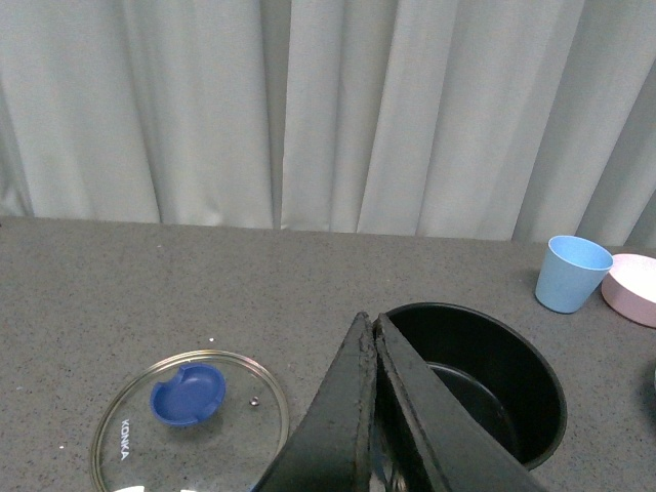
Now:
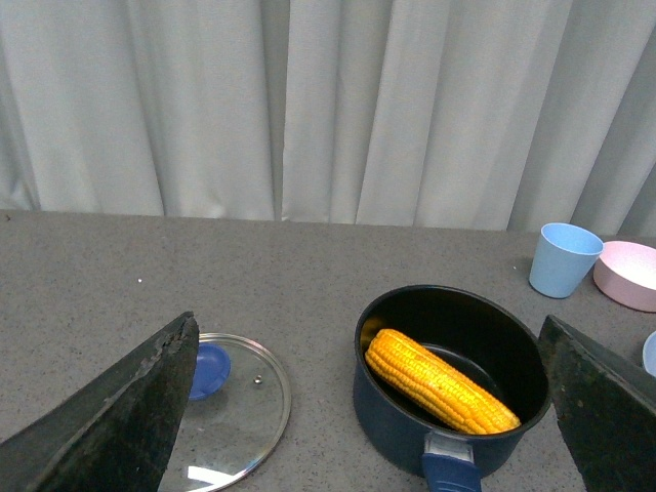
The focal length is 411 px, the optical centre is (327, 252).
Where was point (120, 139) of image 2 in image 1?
[115, 145]
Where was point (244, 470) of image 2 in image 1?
out of view
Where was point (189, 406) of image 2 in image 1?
[181, 431]
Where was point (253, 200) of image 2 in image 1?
[252, 208]
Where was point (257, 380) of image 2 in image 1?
[254, 402]
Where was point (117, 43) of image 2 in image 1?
[112, 46]
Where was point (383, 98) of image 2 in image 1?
[387, 105]
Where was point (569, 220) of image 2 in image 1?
[576, 231]
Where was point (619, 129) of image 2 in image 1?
[629, 138]
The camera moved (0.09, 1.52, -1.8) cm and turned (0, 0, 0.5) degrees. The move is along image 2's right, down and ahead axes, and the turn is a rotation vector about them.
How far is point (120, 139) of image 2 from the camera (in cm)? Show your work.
Same point in image 1: (115, 145)
Lens distortion: small
Without the rotation = (115, 145) rotated by (0, 0, -0.5) degrees = (114, 147)
Disparity in y = 147 - 139 = 8 px, too small to triangulate
Estimated depth ≈ 60.3 cm
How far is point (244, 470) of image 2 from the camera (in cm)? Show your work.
Same point in image 1: out of view, so can't triangulate
Estimated depth ≈ 33.7 cm
